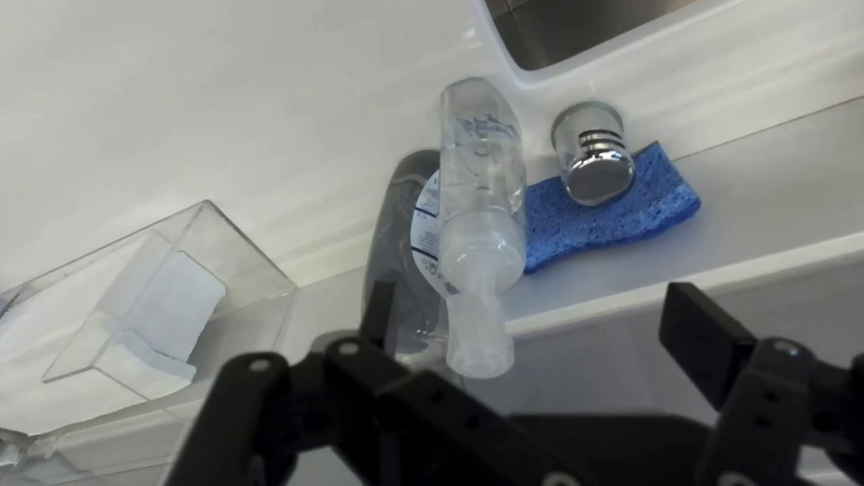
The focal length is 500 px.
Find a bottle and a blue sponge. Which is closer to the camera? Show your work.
Bottle: pixel (481, 210), depth ≈ 23.7 cm
Blue sponge: pixel (571, 228), depth ≈ 30.4 cm
Compare the depths: 23.7 < 30.4
Closer to the camera: bottle
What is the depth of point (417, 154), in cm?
34.2
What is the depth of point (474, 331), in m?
0.198
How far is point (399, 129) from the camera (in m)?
0.336
